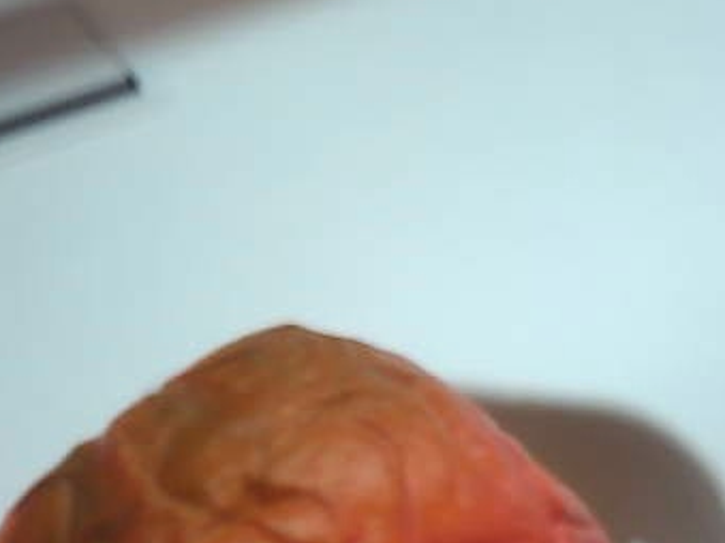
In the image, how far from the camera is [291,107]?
47.3 cm

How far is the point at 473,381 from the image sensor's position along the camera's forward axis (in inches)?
14.16

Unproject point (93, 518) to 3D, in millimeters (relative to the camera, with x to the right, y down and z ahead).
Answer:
(-25, 23, 89)

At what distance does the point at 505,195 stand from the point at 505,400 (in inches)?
5.64

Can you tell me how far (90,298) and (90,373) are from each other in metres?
0.038

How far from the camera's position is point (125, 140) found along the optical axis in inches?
17.79

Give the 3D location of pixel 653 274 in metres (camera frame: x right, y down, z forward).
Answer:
(0.121, 0.001, 0.403)

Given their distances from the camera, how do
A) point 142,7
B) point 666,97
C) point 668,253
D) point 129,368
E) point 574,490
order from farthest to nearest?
point 142,7 → point 666,97 → point 668,253 → point 129,368 → point 574,490

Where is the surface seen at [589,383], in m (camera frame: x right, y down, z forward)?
(0.085, 0.042, 0.362)

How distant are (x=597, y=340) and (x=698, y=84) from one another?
0.192m

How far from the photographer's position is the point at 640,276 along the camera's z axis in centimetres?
40.2

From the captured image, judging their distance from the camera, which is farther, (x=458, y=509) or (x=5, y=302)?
(x=5, y=302)

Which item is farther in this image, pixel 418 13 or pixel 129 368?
pixel 418 13

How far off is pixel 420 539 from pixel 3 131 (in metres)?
0.416

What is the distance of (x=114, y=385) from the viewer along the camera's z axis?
355mm

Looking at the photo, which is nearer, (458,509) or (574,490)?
(458,509)

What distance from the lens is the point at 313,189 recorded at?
0.433 m

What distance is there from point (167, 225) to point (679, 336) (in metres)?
0.215

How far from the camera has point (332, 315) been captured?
38.2 cm

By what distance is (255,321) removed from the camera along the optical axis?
0.378 metres

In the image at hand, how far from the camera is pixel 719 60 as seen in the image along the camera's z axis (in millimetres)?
514

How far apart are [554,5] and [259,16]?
166 millimetres

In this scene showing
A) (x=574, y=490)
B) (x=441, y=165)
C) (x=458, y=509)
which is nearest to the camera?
(x=458, y=509)
